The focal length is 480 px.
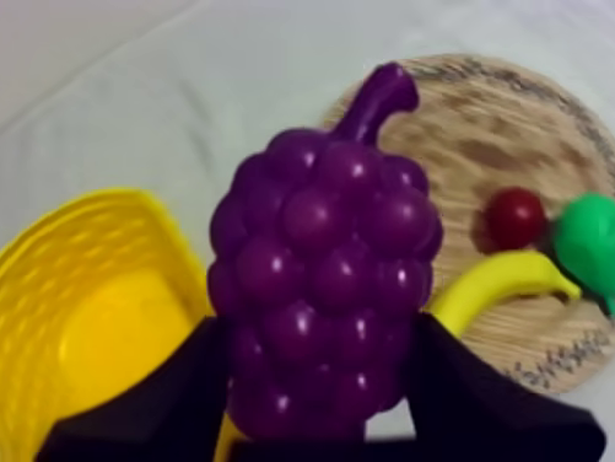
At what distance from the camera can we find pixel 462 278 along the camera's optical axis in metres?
0.335

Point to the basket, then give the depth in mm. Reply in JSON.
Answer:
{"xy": [77, 321], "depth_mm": 379}

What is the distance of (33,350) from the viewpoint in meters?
0.341

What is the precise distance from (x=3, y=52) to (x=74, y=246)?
0.271m

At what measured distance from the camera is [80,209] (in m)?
0.308

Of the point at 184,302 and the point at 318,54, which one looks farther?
the point at 318,54

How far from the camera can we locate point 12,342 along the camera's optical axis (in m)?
0.321

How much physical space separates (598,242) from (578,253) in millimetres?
19

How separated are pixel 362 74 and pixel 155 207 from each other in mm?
264

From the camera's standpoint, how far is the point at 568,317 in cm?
34.9

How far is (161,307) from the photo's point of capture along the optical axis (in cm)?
38.4

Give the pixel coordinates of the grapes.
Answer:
[319,264]

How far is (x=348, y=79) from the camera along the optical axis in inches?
17.96

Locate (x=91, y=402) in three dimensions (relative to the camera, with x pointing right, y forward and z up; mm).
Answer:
(-182, 353, -144)

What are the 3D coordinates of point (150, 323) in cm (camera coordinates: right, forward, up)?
(-13.2, 37.8, -7.8)

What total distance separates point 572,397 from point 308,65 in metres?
0.399

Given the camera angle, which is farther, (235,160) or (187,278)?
(235,160)

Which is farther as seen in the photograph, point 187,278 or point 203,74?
point 203,74

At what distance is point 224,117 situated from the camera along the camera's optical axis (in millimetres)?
451
